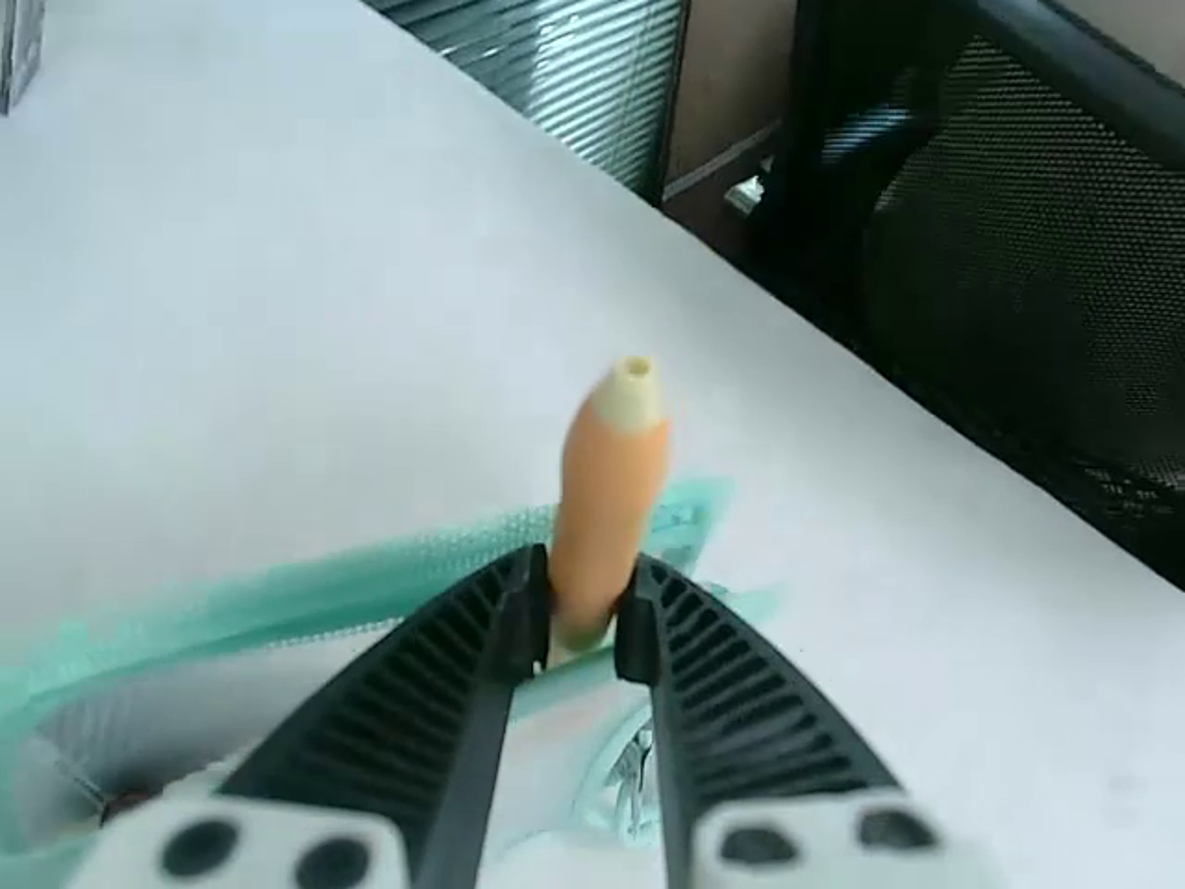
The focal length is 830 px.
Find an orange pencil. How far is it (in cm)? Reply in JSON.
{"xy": [615, 449], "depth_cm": 11.6}
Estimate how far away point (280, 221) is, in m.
0.425
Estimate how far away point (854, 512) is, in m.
0.405
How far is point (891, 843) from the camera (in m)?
0.076
